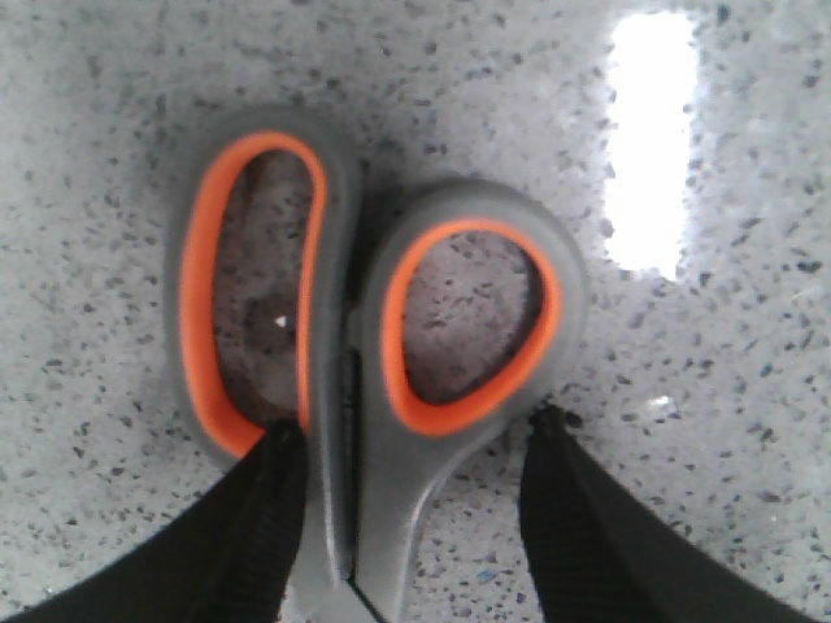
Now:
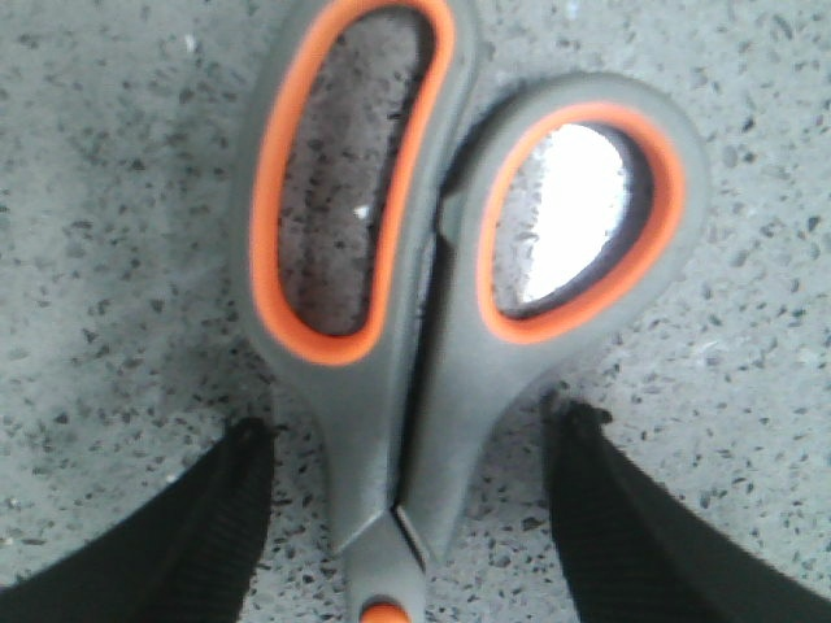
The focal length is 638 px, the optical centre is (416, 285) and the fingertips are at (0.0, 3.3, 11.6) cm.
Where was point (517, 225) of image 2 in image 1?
[422, 315]
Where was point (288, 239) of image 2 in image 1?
[223, 353]
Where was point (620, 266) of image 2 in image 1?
[520, 352]
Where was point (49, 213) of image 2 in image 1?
[28, 357]
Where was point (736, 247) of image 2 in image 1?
[631, 310]
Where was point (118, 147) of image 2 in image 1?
[70, 295]
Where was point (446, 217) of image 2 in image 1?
[350, 330]
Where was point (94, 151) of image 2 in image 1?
[51, 301]
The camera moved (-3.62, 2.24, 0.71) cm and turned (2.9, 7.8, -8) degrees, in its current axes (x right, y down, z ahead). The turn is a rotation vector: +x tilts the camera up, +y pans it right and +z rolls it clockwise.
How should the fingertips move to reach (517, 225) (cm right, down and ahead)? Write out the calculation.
In image 1: (422, 315)
Lens distortion: small
With the camera's turn undone = (422, 315) rotated by (-2.9, -7.8, 8) degrees = (328, 342)
Parallax in x = 328 - 517 = -189 px
Pixels from centre = 328 - 416 = -88 px
Depth = (focal length × move right - pixels from centre × move ahead) / parallax = (638 × (-3.62) - (-88) × 0.71) / (-189) = (-2309.56 - (-62.48)) / (-189) = -2247.08 / (-189) = 11.9 cm
Right of the camera = (x - centre x) × depth / focal length = (517 - 416) × 11.9 / 638 = 1.9 cm
Down from the camera = (y - centre y) × depth / focal length = (225 - 285) × 11.9 / 638 = -1.1 cm
From the fingertips = (right, down, depth) - fingertips = (1.9, -1.1, 11.9) - (0.0, 3.3, 11.6) = (1.9, -4.4, 0.3) cm
Would closing now pinch that exact spot? no
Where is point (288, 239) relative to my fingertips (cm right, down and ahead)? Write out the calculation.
In image 1: (223, 353)
Lens distortion: small
With the camera's turn undone = (223, 353) rotated by (-2.9, -7.8, 8) degrees = (112, 355)
Parallax in x = 112 - 288 = -176 px
Pixels from centre = 112 - 416 = -304 px
Depth = (focal length × move right - pixels from centre × move ahead) / parallax = (638 × (-3.62) - (-304) × 0.71) / (-176) = (-2309.56 - (-215.84)) / (-176) = -2093.72 / (-176) = 11.9 cm
Right of the camera = (x - centre x) × depth / focal length = (288 - 416) × 11.9 / 638 = -2.4 cm
Down from the camera = (y - centre y) × depth / focal length = (239 - 285) × 11.9 / 638 = -0.9 cm
From the fingertips = (right, down, depth) - fingertips = (-2.4, -0.9, 11.9) - (0.0, 3.3, 11.6) = (-2.4, -4.2, 0.3) cm
Would closing now pinch that exact spot? no
